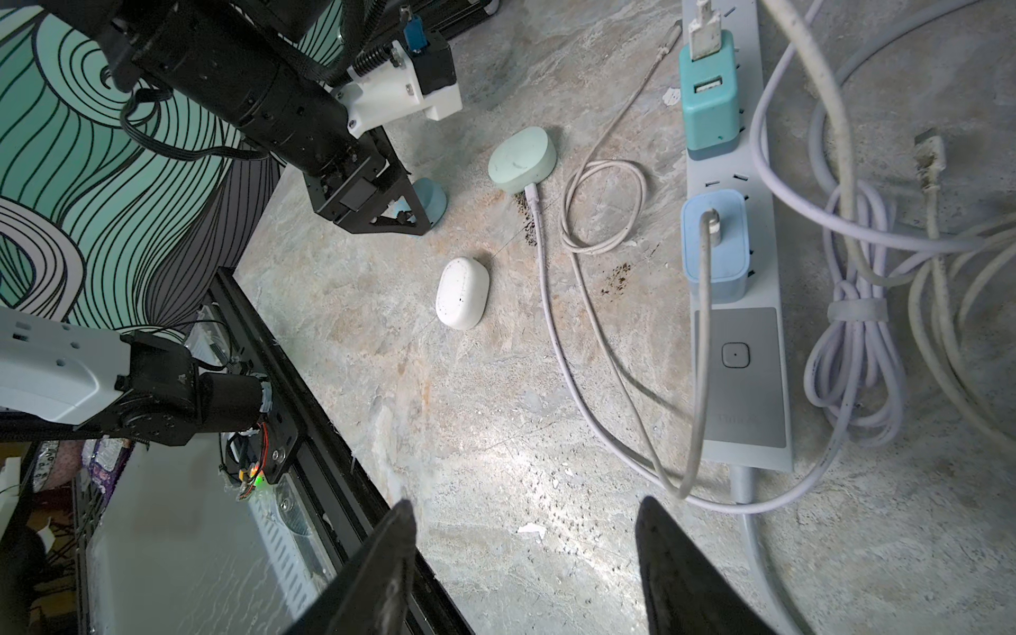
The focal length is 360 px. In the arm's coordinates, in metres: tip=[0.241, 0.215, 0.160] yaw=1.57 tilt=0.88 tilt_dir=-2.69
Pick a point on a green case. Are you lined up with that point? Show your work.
Green case: at (522, 160)
Spot straight below the gripper: (633, 469)
Error right in the image ≈ -0.065 m
Error up in the image ≈ 0.223 m
Image right, in the arm's axes = (cos(yaw), sin(yaw)) = (cos(1.57), sin(1.57)) = (0.001, 1.000)
Image up, in the arm's axes = (-sin(yaw), cos(yaw)) = (-1.000, 0.001)
Move = error right × image right + error up × image up = -0.065 × (0.001, 1.000) + 0.223 × (-1.000, 0.001) = (-0.223, -0.065) m
Target = tip + move = (0.241, 0.215) + (-0.223, -0.065) = (0.018, 0.150) m
Length of the move = √((-0.223)² + (-0.065)²) = 0.232 m
Lined up (within 0.02 m)? 0.232 ≥ 0.02, so no
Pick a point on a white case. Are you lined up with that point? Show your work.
White case: at (461, 293)
Spot straight below the gripper: (633, 469)
Error right in the image ≈ -0.124 m
Error up in the image ≈ 0.123 m
Image right, in the arm's axes = (cos(yaw), sin(yaw)) = (cos(1.57), sin(1.57)) = (0.001, 1.000)
Image up, in the arm's axes = (-sin(yaw), cos(yaw)) = (-1.000, 0.001)
Move = error right × image right + error up × image up = -0.124 × (0.001, 1.000) + 0.123 × (-1.000, 0.001) = (-0.123, -0.124) m
Target = tip + move = (0.241, 0.215) + (-0.123, -0.124) = (0.118, 0.091) m
Length of the move = √((-0.123)² + (-0.124)²) = 0.175 m
Lined up (within 0.02 m)? 0.175 ≥ 0.02, so no
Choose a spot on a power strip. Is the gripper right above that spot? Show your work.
Power strip: at (741, 384)
Spot straight below the gripper: (633, 469)
Error right in the image ≈ 0.063 m
Error up in the image ≈ 0.042 m
Image right, in the arm's axes = (cos(yaw), sin(yaw)) = (cos(1.57), sin(1.57)) = (0.001, 1.000)
Image up, in the arm's axes = (-sin(yaw), cos(yaw)) = (-1.000, 0.001)
Move = error right × image right + error up × image up = 0.063 × (0.001, 1.000) + 0.042 × (-1.000, 0.001) = (-0.042, 0.063) m
Target = tip + move = (0.241, 0.215) + (-0.042, 0.063) = (0.199, 0.278) m
Length of the move = √((-0.042)² + 0.063²) = 0.076 m
Lined up (within 0.02 m)? 0.076 ≥ 0.02, so no
